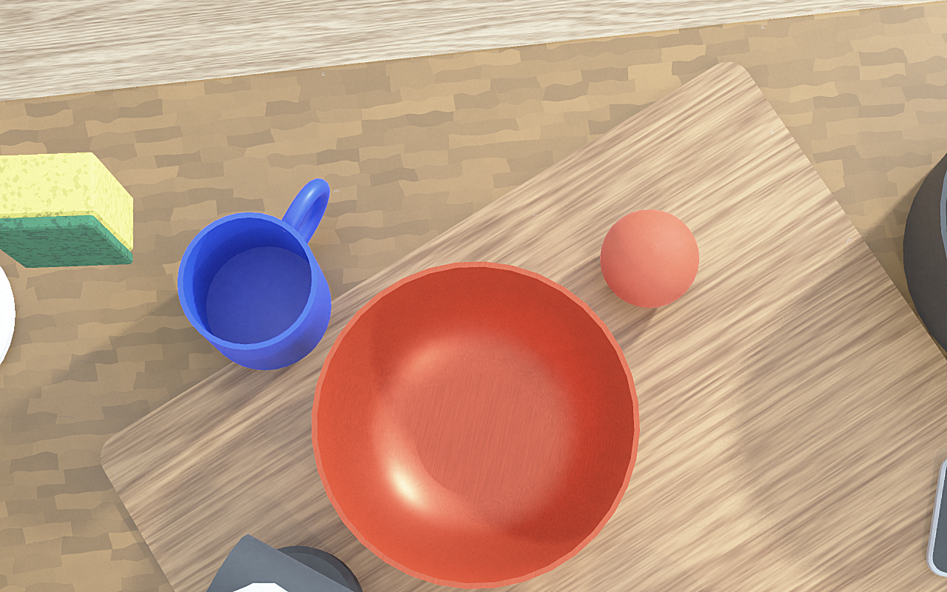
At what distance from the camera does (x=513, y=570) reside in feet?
2.993

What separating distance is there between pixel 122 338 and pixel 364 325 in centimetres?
15.9

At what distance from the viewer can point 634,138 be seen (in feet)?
3.306

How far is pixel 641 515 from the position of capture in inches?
38.05

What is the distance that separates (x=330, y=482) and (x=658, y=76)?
12.64 inches

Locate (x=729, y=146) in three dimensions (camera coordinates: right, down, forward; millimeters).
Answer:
(154, -89, 1006)

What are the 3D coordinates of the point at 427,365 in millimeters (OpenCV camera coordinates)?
(-26, 41, 976)

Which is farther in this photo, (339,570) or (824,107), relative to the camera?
(824,107)

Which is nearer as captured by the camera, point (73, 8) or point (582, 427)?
point (582, 427)

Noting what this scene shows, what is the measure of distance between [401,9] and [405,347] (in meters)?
1.050

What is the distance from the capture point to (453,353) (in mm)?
977

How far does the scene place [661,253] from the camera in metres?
0.937

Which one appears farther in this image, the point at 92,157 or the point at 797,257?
the point at 797,257

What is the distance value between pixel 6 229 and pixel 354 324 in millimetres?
209

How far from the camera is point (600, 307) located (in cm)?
98.9

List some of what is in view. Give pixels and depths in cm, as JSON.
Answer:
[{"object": "bowl", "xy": [475, 425], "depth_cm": 97.3}, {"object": "ball", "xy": [649, 258], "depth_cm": 93.7}]

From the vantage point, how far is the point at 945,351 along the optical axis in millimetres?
984

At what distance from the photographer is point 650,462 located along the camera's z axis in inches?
38.27
